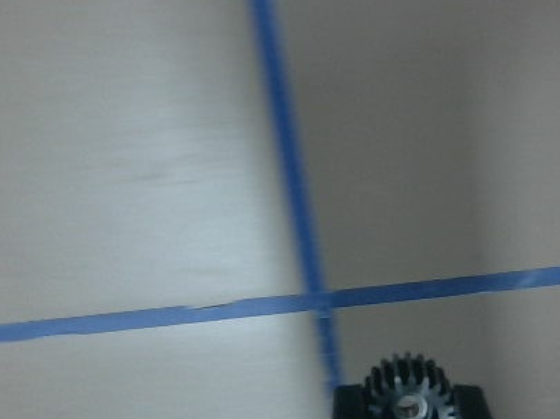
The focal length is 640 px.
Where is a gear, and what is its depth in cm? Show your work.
Position in the image: (411, 411)
Edge pixels: (366, 408), (451, 401)
Span in pixels = sqrt((451 - 366)**2 + (408 - 401)**2) = 85 px
Real span ~ 2.0 cm
Distance = focal length * real span / span in pixels = 640 * 2.0 / 85 = 15.1 cm
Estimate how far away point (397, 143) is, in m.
0.29
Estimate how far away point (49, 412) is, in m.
0.34
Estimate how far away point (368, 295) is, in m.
0.32
